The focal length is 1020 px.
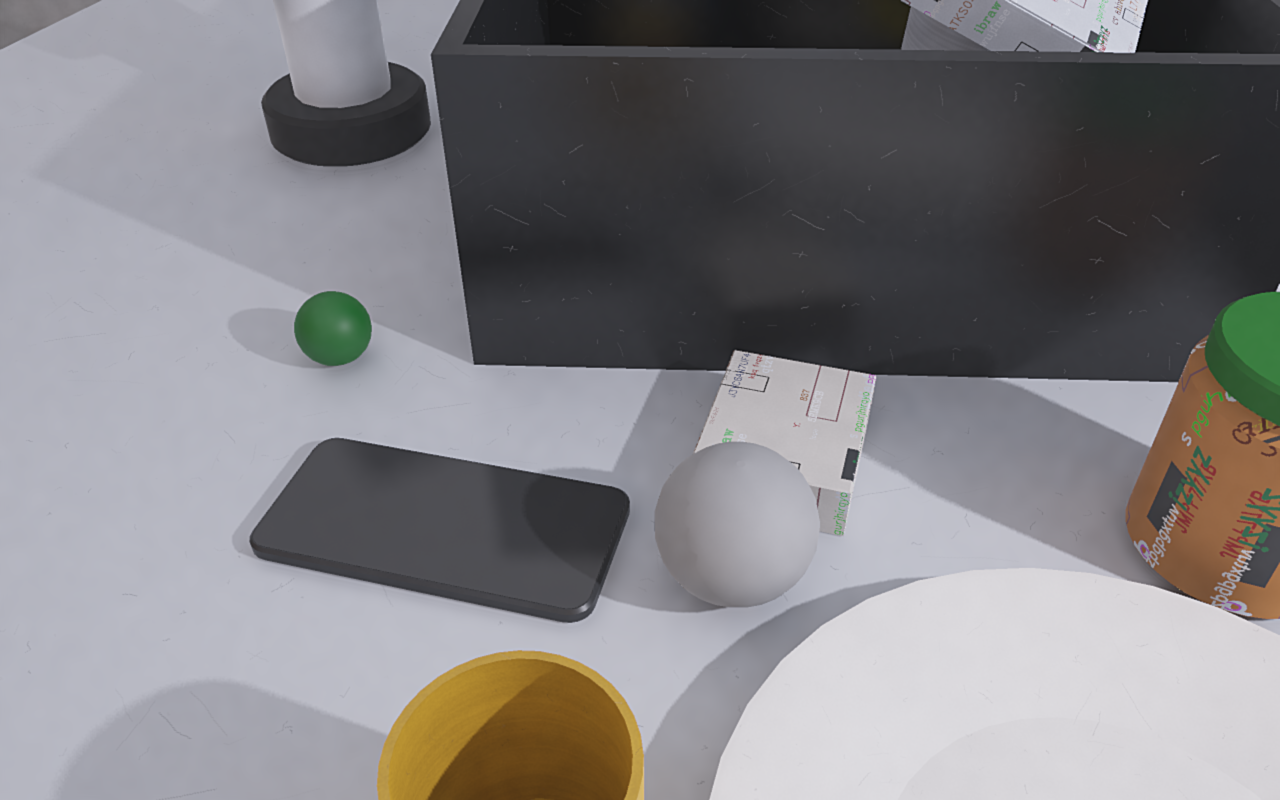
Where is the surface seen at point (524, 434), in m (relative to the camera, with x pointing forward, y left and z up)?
(0.508, 0.057, -0.017)

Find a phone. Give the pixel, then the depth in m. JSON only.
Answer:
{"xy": [447, 528], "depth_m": 0.448}

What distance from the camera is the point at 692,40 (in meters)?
0.723

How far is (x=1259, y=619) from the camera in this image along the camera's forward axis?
1.370 ft

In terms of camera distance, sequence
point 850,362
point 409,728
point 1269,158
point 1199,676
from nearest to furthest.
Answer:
point 409,728
point 1199,676
point 1269,158
point 850,362

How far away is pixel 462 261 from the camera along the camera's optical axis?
51.0cm

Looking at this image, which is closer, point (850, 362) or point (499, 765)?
point (499, 765)

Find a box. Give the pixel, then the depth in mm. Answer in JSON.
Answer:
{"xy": [797, 422], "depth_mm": 471}

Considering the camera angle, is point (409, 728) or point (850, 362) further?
point (850, 362)

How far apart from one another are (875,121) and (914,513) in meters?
0.176

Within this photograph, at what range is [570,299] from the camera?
52.1cm

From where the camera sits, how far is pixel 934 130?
45.4 cm

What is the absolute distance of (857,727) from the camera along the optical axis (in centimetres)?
36.8

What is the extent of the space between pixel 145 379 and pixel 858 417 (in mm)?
371

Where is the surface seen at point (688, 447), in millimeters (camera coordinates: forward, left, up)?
(500, -24, -23)

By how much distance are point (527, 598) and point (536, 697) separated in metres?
0.103

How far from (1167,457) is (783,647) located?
17.3 centimetres

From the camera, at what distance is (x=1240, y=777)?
359mm

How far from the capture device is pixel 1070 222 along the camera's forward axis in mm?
479
